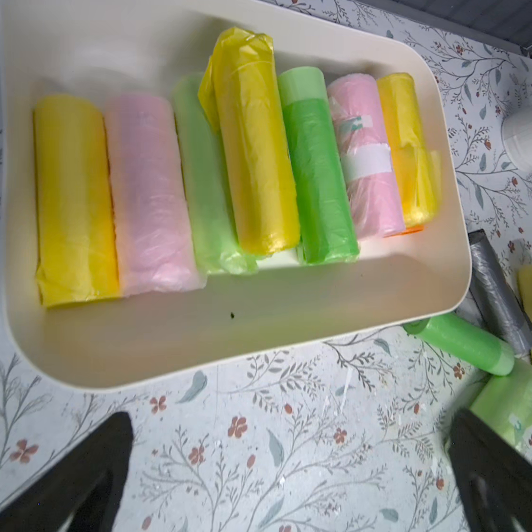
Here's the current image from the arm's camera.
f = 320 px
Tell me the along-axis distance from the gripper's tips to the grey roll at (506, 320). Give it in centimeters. About 24.7 cm.
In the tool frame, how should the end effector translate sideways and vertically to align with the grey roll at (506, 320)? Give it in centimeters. Go 26.6 cm right and 16.4 cm down.
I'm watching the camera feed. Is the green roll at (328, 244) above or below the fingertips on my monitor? In the 2D image, the green roll at (328, 244) is above the fingertips.
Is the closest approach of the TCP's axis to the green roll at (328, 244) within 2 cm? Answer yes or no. No
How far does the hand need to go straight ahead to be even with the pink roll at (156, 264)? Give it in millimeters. Close to 124 mm.
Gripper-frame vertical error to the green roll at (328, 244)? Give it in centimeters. Move 2.1 cm down.
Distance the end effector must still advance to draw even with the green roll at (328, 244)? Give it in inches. Approximately 6.1 in.
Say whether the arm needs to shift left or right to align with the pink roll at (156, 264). Easy: left.
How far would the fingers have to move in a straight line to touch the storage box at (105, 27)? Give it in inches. 11.6 in.
